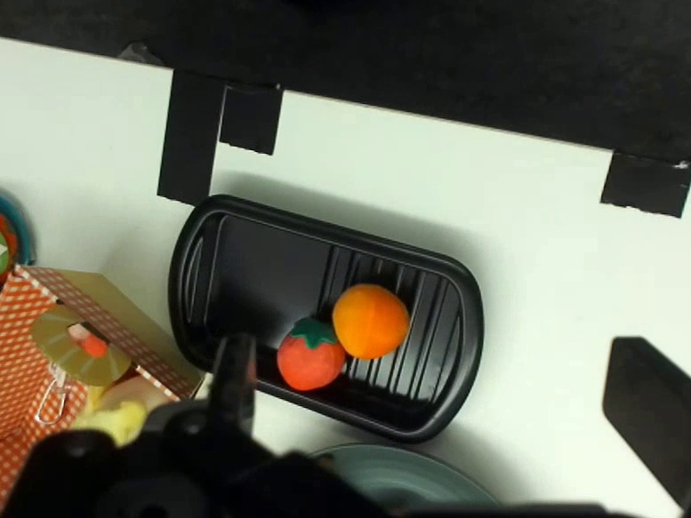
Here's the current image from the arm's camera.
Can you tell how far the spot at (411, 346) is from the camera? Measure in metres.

Around 0.508m.

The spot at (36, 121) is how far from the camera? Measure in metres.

It's about 0.579m away.

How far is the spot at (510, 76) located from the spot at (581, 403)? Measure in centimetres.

It's about 83.8cm.

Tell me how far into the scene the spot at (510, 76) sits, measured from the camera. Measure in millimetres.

Maybe 1194mm.

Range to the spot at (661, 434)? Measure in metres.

I'd estimate 0.139m.

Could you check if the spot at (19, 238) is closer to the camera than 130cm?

yep

